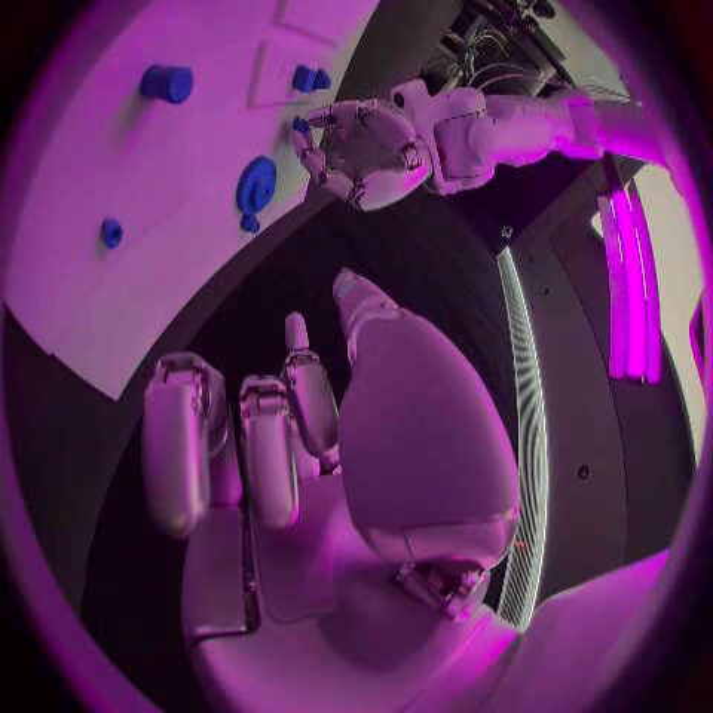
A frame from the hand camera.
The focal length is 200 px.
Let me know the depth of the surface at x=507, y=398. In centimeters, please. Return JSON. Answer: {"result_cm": 161.1}
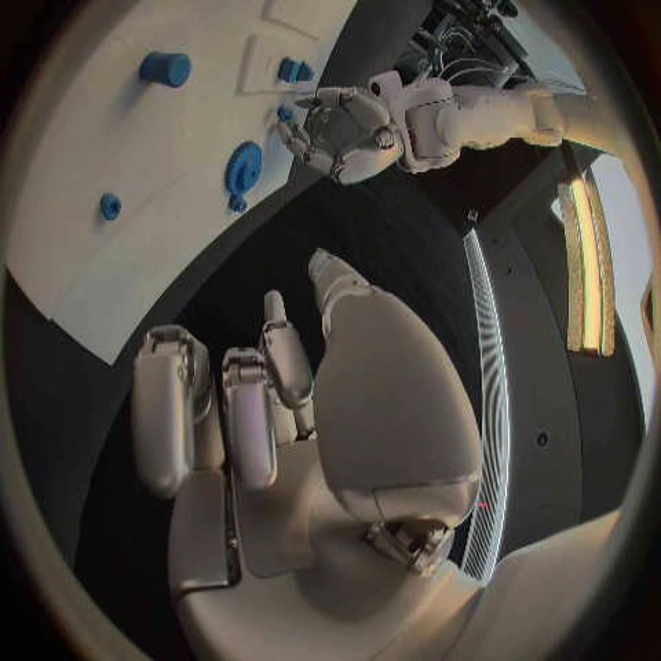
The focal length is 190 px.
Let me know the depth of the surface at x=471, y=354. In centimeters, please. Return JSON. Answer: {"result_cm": 167.2}
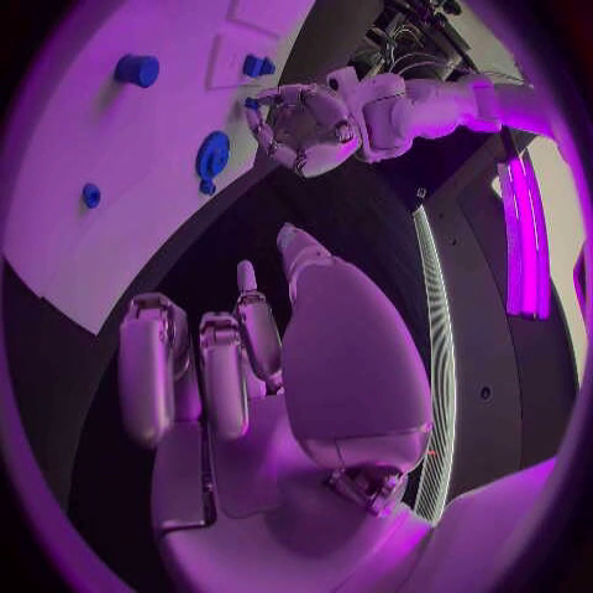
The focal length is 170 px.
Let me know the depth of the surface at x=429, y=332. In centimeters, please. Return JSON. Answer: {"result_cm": 171.3}
